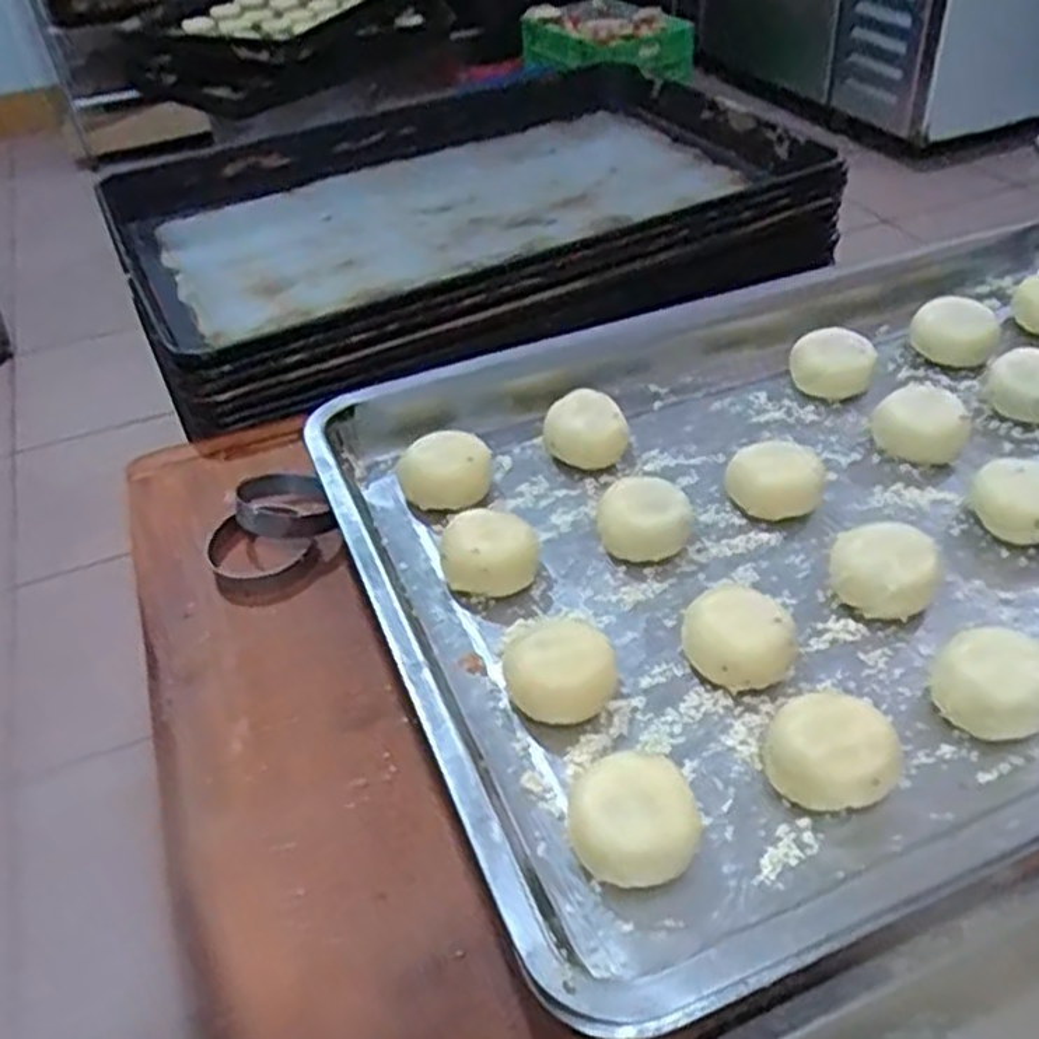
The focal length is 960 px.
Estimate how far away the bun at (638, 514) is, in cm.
51.7
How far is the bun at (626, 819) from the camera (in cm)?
38.4
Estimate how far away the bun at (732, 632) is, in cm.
45.7
